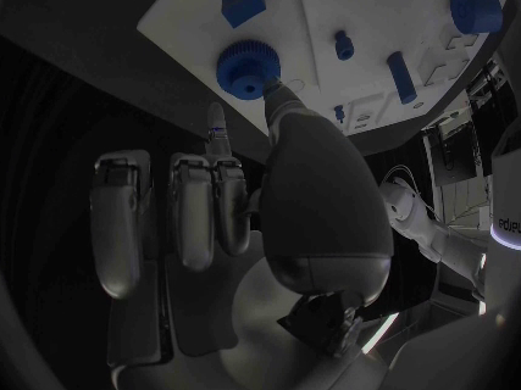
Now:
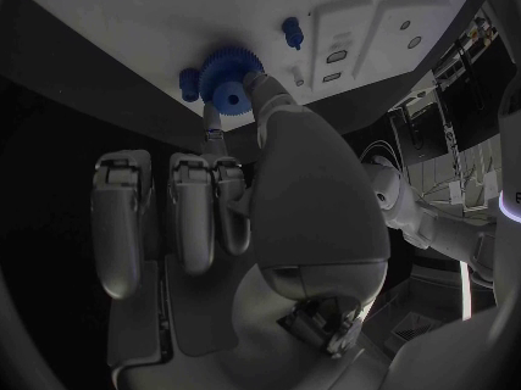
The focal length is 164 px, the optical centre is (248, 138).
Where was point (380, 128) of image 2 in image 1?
[412, 147]
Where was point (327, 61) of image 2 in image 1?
[357, 120]
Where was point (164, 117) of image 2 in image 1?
[251, 141]
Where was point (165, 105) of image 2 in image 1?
[256, 136]
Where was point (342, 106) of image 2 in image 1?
[370, 136]
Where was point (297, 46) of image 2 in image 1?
[341, 121]
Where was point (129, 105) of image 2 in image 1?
[234, 135]
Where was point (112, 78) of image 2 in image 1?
[234, 123]
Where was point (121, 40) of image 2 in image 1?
[253, 111]
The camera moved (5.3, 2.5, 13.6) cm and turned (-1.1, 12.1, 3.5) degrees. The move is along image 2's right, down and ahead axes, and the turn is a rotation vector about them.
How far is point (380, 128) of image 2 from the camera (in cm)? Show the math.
In image 1: (412, 147)
Lens distortion: too large to triangulate
Depth ≈ 120.2 cm
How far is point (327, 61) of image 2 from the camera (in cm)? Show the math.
In image 1: (357, 120)
Lens distortion: too large to triangulate
Depth ≈ 15.9 cm
